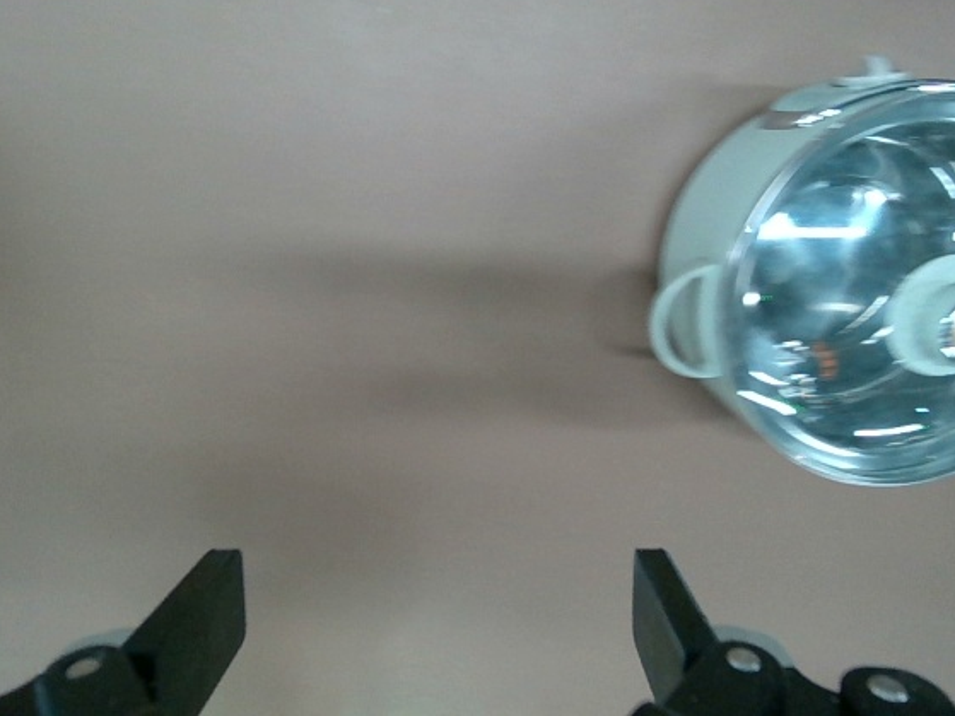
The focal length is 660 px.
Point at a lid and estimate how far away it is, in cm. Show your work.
Position in the image: (930, 399)
Edge pixels: (873, 101), (873, 482)
Size in the image = 482 − 101 = 381 px
Actual size ≈ 23.1 cm
Depth = focal length × actual size ÷ size in the image = 660 × 23.1 ÷ 381 = 40.0 cm
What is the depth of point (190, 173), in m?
0.485
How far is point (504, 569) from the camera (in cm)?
58.1
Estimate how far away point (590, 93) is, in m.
0.480
